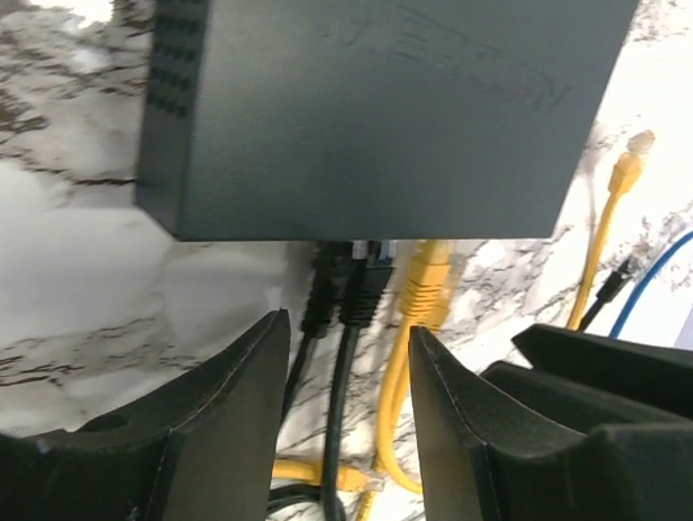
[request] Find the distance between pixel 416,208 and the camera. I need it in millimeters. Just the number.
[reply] 143
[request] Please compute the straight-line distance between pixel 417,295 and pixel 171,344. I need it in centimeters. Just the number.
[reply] 8.2
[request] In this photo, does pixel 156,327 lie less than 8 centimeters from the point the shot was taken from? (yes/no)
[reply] No
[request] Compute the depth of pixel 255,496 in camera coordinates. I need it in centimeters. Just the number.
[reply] 9.8
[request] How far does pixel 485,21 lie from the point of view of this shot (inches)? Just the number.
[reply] 5.2
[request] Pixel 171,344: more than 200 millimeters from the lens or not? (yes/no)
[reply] No
